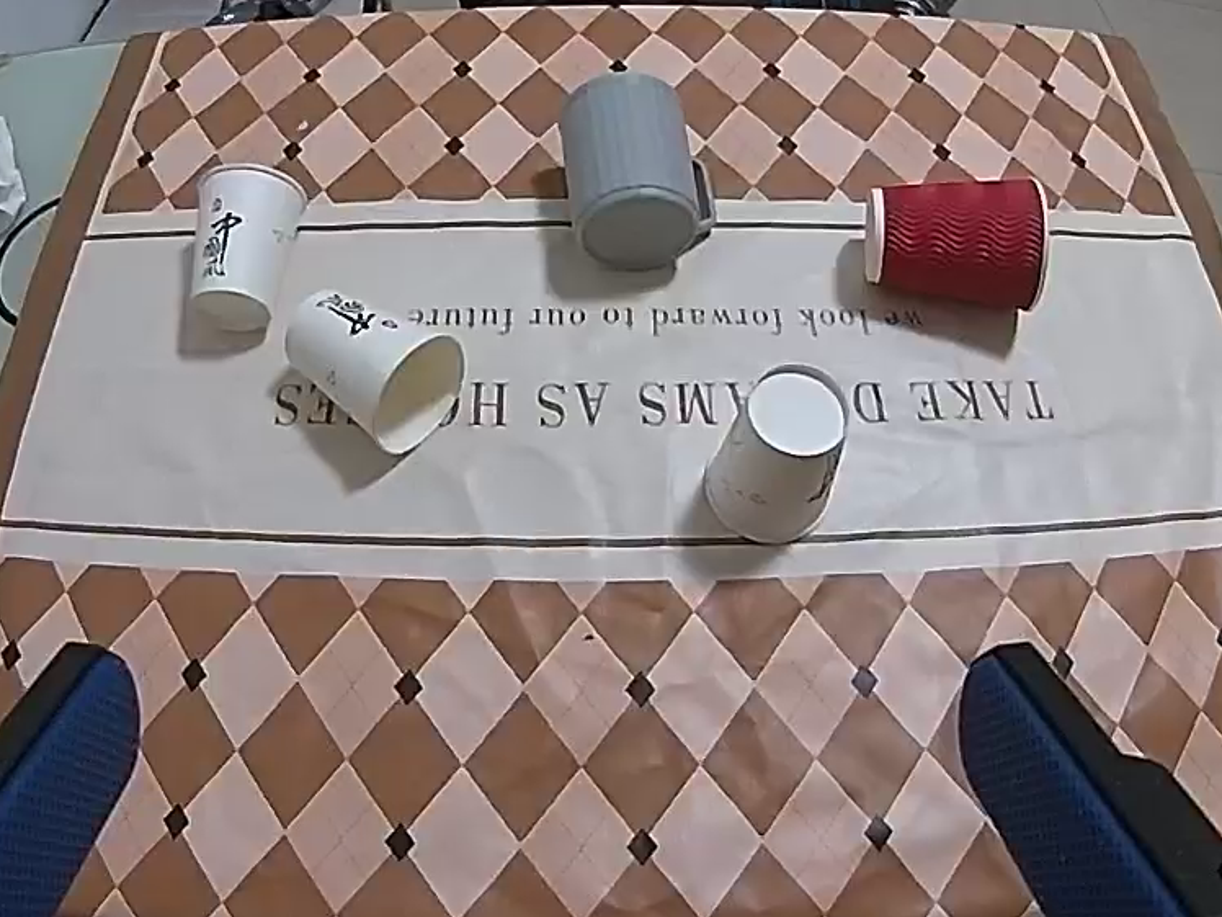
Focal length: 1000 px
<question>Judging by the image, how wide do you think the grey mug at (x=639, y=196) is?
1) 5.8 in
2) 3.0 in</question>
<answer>2</answer>
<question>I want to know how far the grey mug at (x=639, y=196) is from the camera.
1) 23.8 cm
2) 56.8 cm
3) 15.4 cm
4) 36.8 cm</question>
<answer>2</answer>
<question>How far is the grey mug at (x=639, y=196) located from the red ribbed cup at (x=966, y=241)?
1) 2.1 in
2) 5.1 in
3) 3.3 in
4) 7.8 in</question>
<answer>4</answer>
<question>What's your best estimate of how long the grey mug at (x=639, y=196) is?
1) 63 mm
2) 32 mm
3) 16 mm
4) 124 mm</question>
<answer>4</answer>
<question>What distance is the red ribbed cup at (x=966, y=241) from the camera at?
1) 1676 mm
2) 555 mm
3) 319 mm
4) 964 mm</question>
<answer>2</answer>
